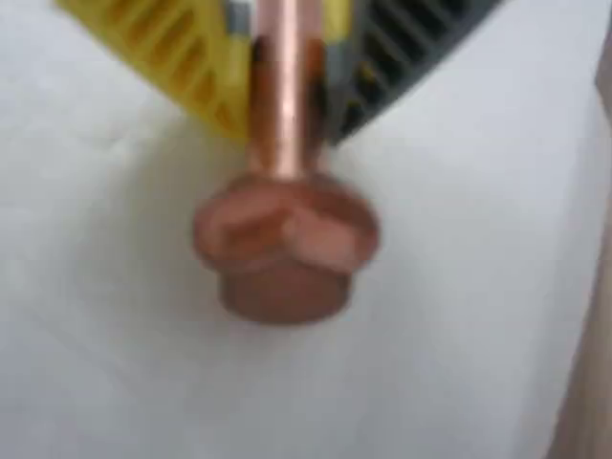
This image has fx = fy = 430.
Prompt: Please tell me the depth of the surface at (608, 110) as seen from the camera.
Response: Approximately 100 millimeters

